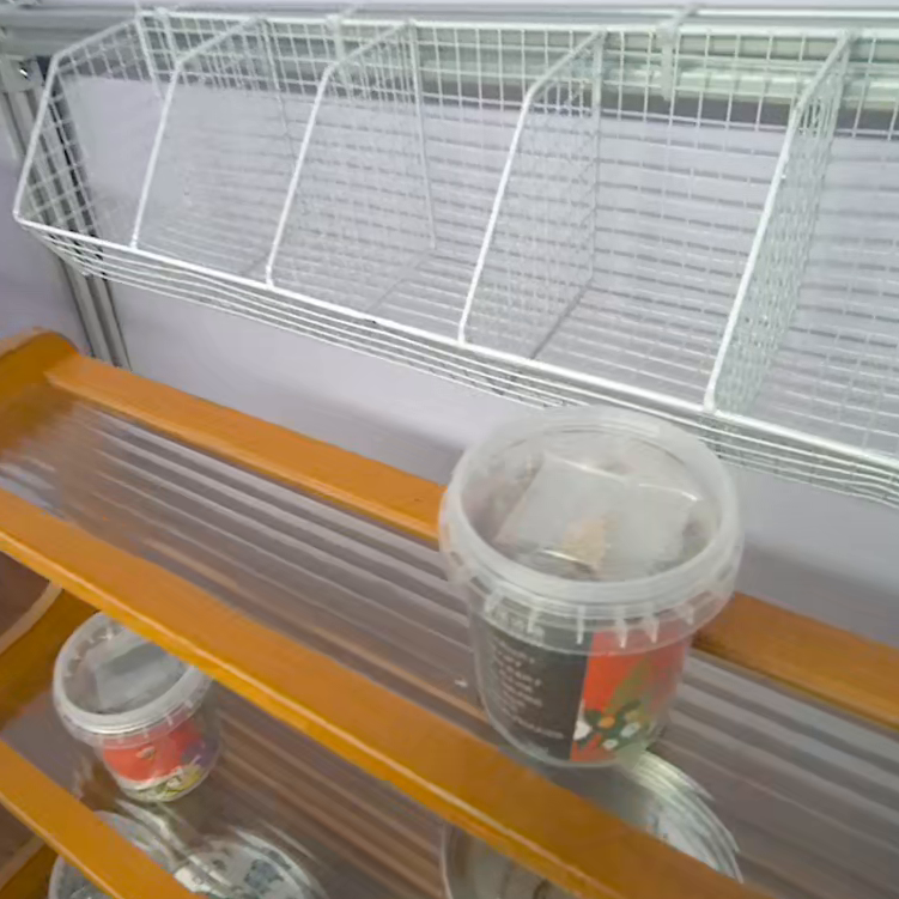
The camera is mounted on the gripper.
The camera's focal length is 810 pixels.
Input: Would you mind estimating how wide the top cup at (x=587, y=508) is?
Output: 6.0 centimetres
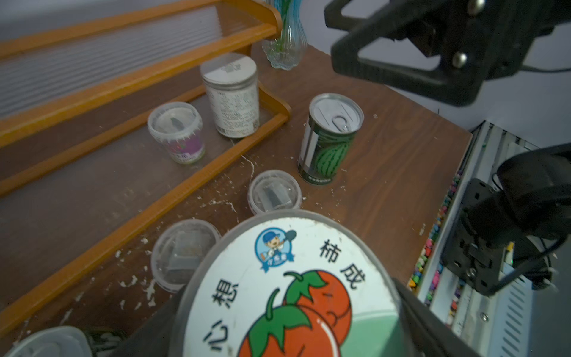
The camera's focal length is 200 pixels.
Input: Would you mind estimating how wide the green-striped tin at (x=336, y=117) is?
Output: 6.4 centimetres
